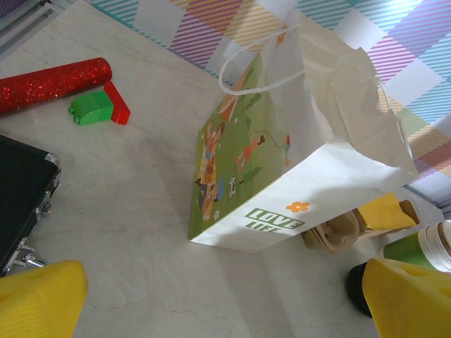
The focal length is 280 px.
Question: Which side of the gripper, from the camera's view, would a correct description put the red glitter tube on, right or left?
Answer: Left

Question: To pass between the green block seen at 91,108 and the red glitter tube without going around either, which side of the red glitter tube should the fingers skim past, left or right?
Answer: Right

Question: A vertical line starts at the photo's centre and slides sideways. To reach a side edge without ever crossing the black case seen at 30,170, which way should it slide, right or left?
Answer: Right

